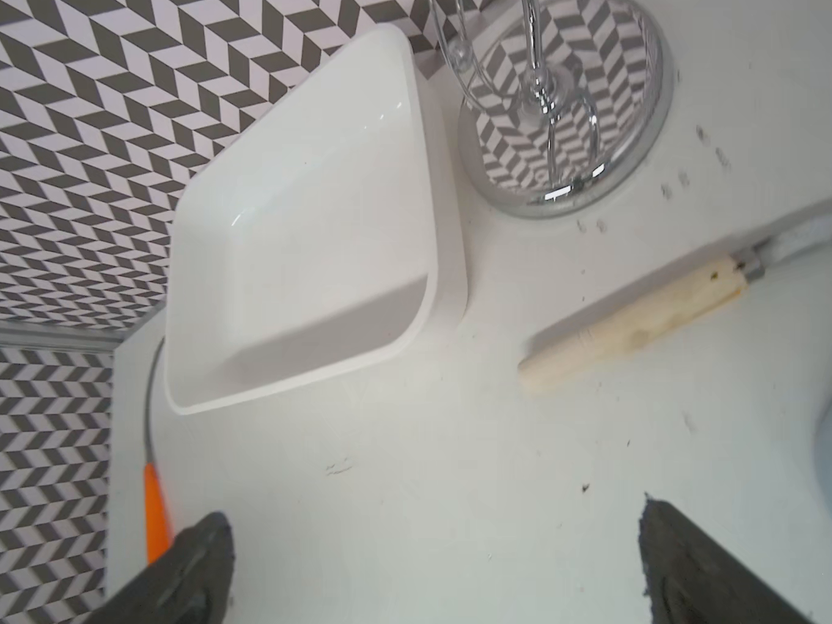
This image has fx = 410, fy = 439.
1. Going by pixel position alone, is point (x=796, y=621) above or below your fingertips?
Point (x=796, y=621) appears below the fingertips in the 2D image.
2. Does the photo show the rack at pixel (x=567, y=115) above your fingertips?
Yes.
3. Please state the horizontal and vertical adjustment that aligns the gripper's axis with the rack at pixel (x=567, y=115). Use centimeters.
Move the gripper 10.0 centimeters to the right and 6.5 centimeters up.
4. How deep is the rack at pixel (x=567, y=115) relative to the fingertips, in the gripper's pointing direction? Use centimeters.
About 22.3 centimeters, forward only.
